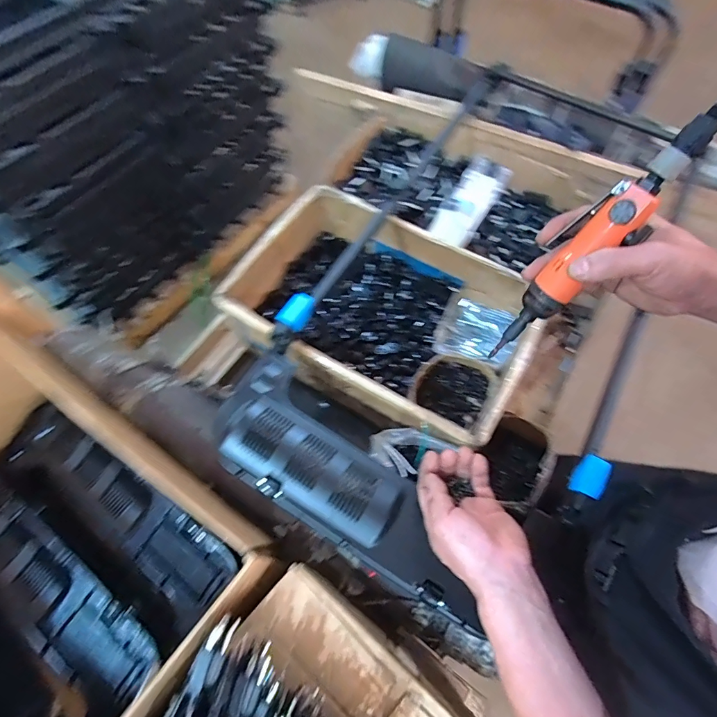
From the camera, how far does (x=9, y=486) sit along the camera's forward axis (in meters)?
0.661

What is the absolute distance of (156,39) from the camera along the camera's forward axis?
171.8 centimetres

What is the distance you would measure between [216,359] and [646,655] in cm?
86.3

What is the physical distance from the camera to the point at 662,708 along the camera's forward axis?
289mm

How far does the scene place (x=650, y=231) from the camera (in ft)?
1.187

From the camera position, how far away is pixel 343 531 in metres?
0.498

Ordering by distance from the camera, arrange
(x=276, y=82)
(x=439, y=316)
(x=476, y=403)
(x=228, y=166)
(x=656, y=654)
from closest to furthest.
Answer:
(x=656, y=654)
(x=476, y=403)
(x=439, y=316)
(x=276, y=82)
(x=228, y=166)

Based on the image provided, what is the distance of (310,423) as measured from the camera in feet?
1.814

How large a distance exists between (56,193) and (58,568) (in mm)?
1020

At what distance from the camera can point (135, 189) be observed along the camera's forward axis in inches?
64.42

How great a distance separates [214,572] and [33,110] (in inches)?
44.63

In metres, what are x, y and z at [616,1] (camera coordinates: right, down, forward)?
(0.500, -0.690, 0.775)

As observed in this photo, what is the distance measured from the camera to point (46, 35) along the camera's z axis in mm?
942

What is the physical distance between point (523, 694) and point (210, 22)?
2.082 metres

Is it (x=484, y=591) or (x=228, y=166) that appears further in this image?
(x=228, y=166)

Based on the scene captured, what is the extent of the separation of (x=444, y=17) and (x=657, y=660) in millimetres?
1363

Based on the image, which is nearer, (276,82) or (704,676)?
(704,676)

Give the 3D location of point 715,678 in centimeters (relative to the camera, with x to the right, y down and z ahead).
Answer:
(22.7, 20.3, 24.9)

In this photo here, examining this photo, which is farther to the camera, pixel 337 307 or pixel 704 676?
pixel 337 307

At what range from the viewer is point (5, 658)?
0.623 m

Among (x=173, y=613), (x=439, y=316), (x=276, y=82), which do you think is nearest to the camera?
(x=173, y=613)

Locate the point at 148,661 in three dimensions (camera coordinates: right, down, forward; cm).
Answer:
(-30.0, 43.3, 57.7)

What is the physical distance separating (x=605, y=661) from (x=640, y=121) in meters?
1.008
